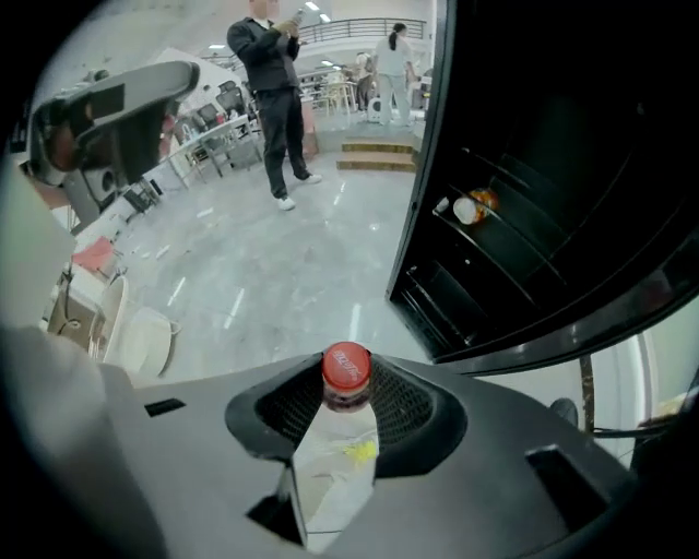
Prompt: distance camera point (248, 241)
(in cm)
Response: The depth is 109.3 centimeters.

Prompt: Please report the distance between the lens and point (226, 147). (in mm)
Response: I'd estimate 2017 millimeters.

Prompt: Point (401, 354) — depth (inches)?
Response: Close to 25.5 inches.

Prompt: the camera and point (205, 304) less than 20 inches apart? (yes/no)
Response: No.

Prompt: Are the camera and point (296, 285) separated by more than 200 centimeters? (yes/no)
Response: No.

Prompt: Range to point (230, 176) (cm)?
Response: About 205.8 centimeters.

